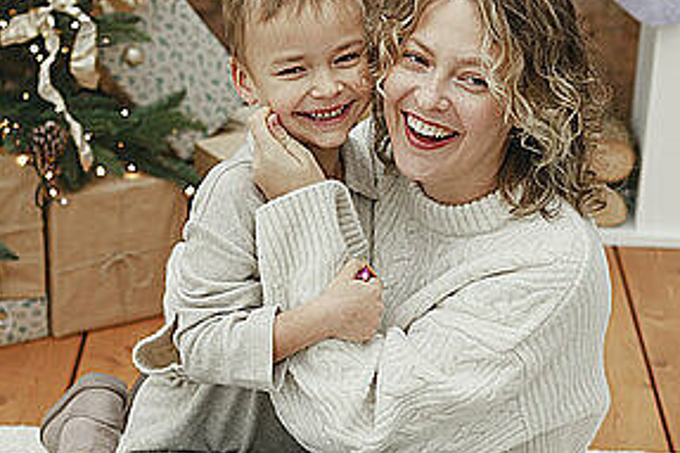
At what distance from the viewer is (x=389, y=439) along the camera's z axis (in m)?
1.67

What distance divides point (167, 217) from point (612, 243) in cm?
100

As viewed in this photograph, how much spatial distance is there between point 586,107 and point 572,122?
3 cm

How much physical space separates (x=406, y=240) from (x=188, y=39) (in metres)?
1.15

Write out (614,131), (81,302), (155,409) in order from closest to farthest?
(155,409) < (81,302) < (614,131)

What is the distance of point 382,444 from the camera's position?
1.67m

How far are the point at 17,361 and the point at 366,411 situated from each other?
1191 mm

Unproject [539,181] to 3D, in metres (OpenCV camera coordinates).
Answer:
(0.21, -0.05, 1.75)

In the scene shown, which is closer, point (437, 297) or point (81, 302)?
point (437, 297)

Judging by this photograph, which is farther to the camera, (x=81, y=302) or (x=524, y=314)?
(x=81, y=302)

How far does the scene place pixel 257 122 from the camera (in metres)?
1.78

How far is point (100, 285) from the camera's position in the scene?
283 centimetres

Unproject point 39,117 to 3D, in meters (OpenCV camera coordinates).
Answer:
(-0.49, -0.18, 2.65)

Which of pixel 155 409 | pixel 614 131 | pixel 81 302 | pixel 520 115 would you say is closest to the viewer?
pixel 520 115

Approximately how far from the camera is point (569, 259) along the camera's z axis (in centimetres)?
171

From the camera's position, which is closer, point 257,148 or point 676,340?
point 257,148

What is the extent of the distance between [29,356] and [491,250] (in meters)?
1.23

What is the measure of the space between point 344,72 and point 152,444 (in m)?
0.52

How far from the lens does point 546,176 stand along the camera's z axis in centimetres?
176

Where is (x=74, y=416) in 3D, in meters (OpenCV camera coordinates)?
(-0.37, 0.26, 2.24)

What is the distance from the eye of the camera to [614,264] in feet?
10.8

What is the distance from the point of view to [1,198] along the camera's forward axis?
267 cm

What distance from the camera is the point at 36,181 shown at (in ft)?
8.83
